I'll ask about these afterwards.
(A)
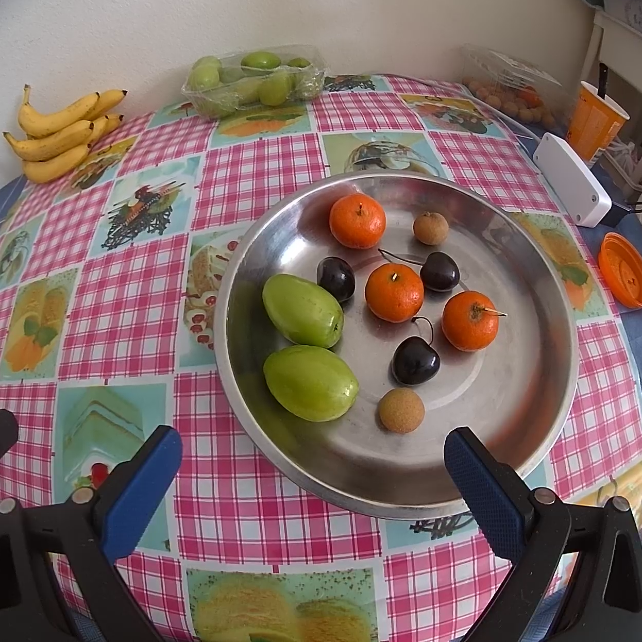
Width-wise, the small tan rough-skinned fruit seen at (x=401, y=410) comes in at 2.6 cm.
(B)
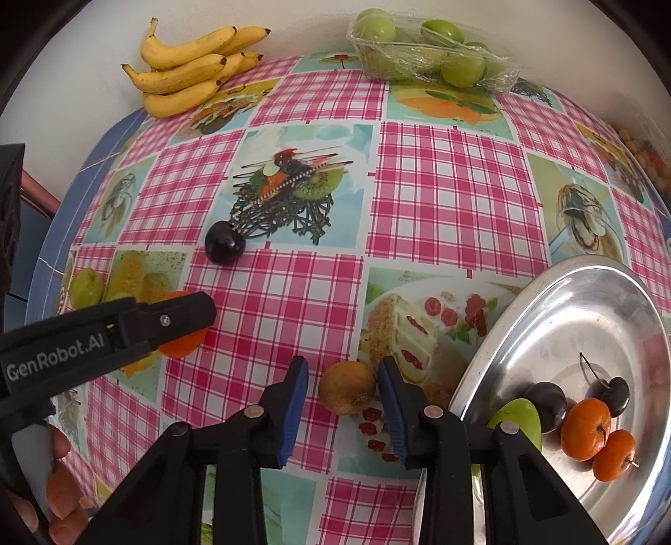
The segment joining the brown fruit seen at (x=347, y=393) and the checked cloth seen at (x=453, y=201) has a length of 13.2 cm.
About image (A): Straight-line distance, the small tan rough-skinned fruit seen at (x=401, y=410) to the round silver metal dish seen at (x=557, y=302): 13.6 cm.
